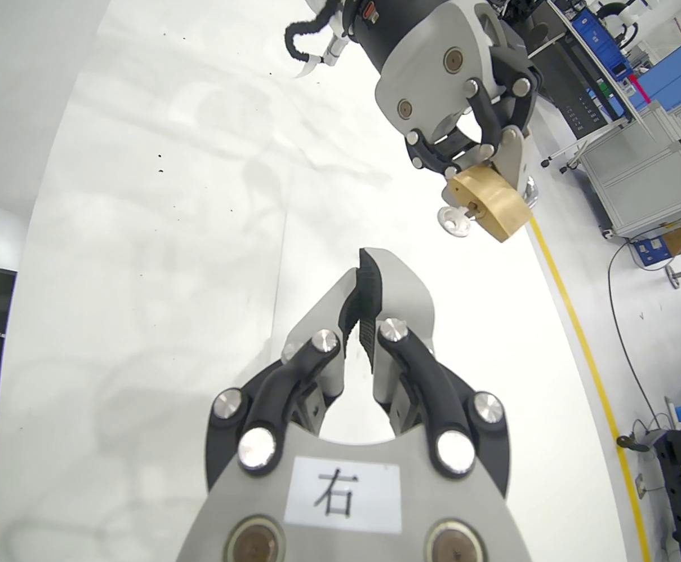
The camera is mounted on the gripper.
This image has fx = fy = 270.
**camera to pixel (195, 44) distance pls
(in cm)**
31 centimetres

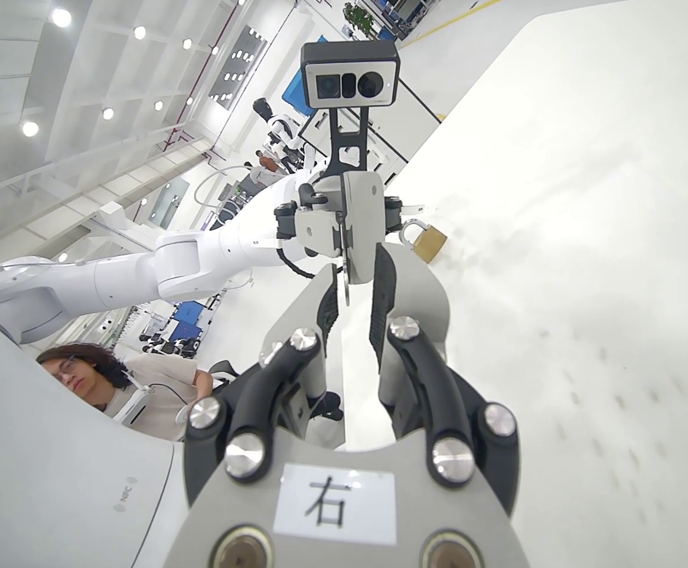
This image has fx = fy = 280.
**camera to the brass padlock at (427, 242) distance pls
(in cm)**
37 centimetres

